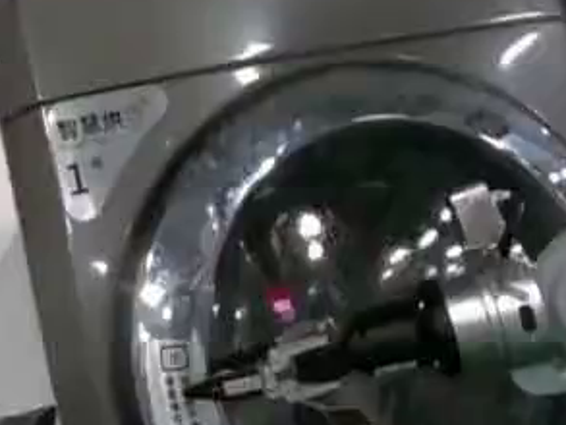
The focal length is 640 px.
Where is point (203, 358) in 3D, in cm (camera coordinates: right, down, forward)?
(-7.1, 13.0, 55.9)

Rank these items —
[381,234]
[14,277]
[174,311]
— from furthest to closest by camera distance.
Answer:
[14,277], [381,234], [174,311]

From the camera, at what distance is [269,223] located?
66.7 cm

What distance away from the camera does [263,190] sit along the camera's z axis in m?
0.639

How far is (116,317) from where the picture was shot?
0.579 metres

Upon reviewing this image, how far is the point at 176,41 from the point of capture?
2.188ft

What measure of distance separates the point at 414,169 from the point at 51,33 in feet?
1.336

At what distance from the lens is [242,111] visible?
657 mm

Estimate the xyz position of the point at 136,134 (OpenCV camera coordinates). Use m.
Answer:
(-0.147, -0.078, 0.630)

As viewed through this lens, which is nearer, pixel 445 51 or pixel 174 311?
pixel 174 311

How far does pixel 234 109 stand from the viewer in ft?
2.176

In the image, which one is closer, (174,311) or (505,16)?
(174,311)

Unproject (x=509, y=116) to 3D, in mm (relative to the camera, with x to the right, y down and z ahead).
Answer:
(231, -98, 748)

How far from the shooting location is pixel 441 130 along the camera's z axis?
28.08 inches

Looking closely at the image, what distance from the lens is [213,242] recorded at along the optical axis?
0.593 m

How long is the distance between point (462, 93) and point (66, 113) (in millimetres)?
415

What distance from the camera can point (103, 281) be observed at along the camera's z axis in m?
0.586

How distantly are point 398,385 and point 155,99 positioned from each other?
1.303 ft

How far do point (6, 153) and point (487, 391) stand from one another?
1.858 ft

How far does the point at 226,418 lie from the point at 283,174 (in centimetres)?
24.5

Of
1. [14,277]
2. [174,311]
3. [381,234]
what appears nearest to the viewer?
[174,311]

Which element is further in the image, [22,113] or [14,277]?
[14,277]

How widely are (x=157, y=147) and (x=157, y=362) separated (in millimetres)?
215
